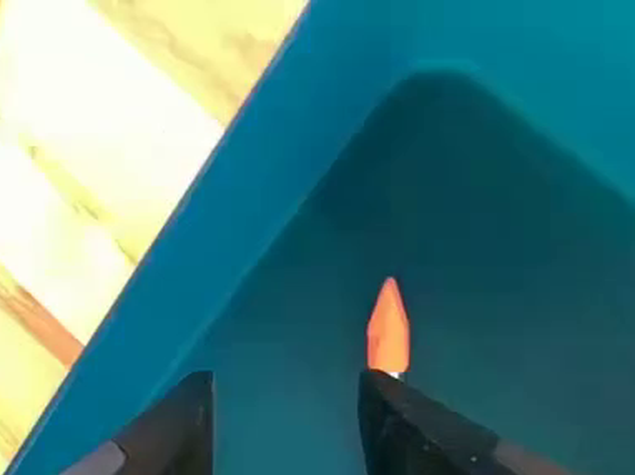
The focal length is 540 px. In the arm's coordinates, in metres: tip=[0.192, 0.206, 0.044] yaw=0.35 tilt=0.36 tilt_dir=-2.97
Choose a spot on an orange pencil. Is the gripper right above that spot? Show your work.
Orange pencil: at (388, 324)
Going straight down, the gripper lands at: (340, 317)
Error right in the image ≈ 0.013 m
Error up in the image ≈ 0.001 m
Image right, in the arm's axes = (cos(yaw), sin(yaw)) = (cos(0.35), sin(0.35)) = (0.939, 0.343)
Image up, in the arm's axes = (-sin(yaw), cos(yaw)) = (-0.343, 0.939)
Move = error right × image right + error up × image up = 0.013 × (0.939, 0.343) + 0.001 × (-0.343, 0.939) = (0.012, 0.005) m
New position = tip + move = (0.192, 0.206) + (0.012, 0.005) = (0.204, 0.211) m
Length of the move = √(0.012² + 0.005²) = 0.013 m
Lined up (within 0.02 m)? 0.013 < 0.02, so yes
